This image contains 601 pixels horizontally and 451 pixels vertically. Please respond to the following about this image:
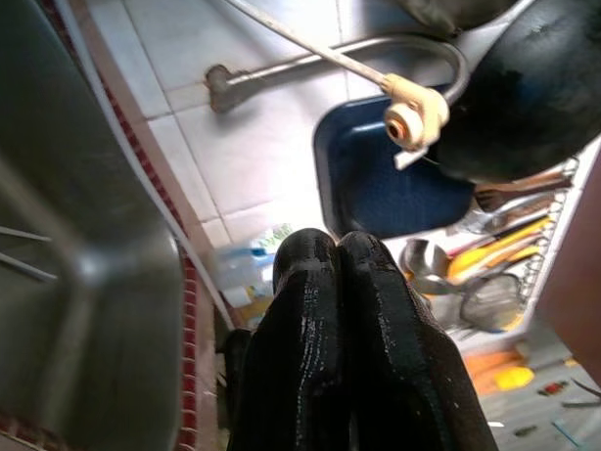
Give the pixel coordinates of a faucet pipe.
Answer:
(325,67)

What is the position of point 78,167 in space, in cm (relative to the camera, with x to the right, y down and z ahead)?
(-24.5, -6.4, 43.2)

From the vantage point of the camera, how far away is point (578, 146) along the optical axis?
45.7 centimetres

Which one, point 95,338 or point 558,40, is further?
point 95,338

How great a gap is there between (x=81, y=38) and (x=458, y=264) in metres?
0.70

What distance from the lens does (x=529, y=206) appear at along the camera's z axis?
72.8 centimetres

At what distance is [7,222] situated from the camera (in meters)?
0.42

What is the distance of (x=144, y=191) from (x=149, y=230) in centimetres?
6.1

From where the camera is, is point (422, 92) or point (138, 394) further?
point (138, 394)

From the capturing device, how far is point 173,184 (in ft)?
1.82

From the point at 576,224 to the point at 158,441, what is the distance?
87.6 centimetres

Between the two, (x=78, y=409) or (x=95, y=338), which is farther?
(x=95, y=338)

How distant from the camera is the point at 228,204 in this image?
2.096ft

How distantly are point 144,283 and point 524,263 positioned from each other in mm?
817

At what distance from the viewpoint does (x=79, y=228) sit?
1.602 feet

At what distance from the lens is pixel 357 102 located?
0.56 metres

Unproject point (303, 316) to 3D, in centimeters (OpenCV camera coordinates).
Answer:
(0.1, 1.4, 6.1)

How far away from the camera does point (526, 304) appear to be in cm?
103.5

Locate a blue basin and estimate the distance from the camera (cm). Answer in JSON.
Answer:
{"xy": [384, 184], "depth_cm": 61.1}
